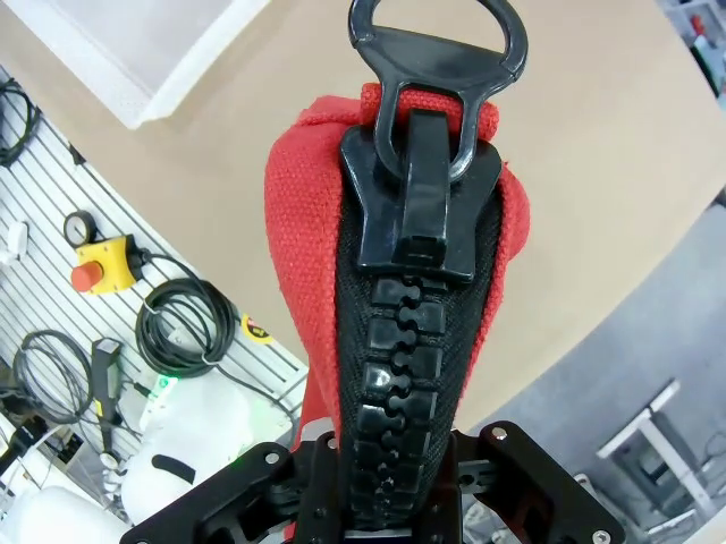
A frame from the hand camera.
[INFO] lens-to-spot at pixel column 19, row 251 distance: 52.8 centimetres
[INFO] lens-to-spot at pixel column 128, row 280 distance: 52.5 centimetres
[INFO] lens-to-spot at pixel column 369, row 200 distance: 7.3 centimetres
[INFO] lens-to-spot at pixel column 716, row 277 distance: 137.5 centimetres
[INFO] lens-to-spot at pixel column 664, row 274 distance: 138.4 centimetres
[INFO] lens-to-spot at pixel column 224, row 317 distance: 55.8 centimetres
